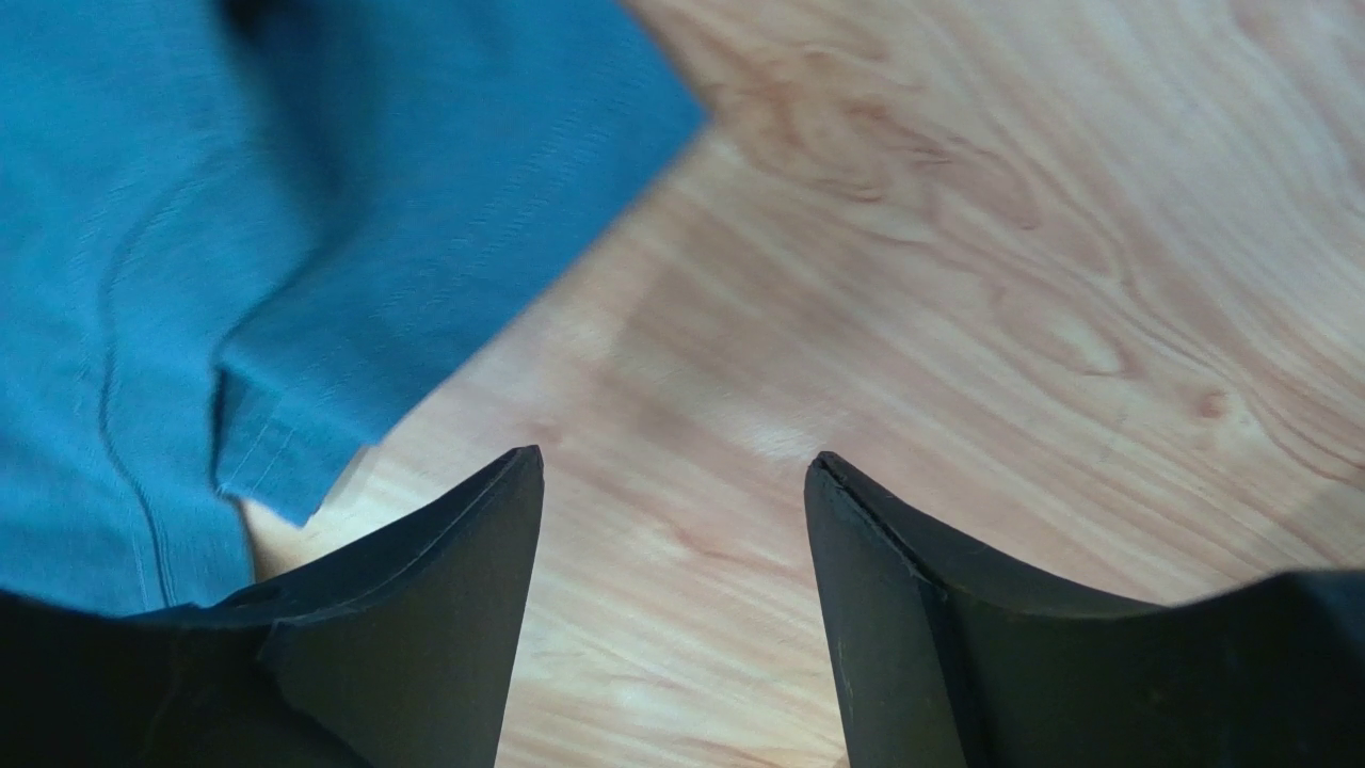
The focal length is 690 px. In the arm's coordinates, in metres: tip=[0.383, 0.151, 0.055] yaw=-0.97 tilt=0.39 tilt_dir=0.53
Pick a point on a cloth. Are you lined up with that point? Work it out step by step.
Cloth: at (315, 174)
Going straight down, the gripper lands at: (668, 379)
Error right in the image ≈ -0.078 m
Error up in the image ≈ 0.056 m
Image right, in the arm's axes = (cos(yaw), sin(yaw)) = (cos(-0.97), sin(-0.97)) = (0.565, -0.825)
Image up, in the arm's axes = (-sin(yaw), cos(yaw)) = (0.825, 0.565)
Move = error right * image right + error up * image up = -0.078 * (0.565, -0.825) + 0.056 * (0.825, 0.565) = (0.002, 0.096) m
Goal = tip + move = (0.383, 0.151) + (0.002, 0.096) = (0.385, 0.247) m
Distance to move = sqrt(0.002^2 + 0.096^2) = 0.096 m
Lined up (within 0.02 m)? 0.096 >= 0.02, so no
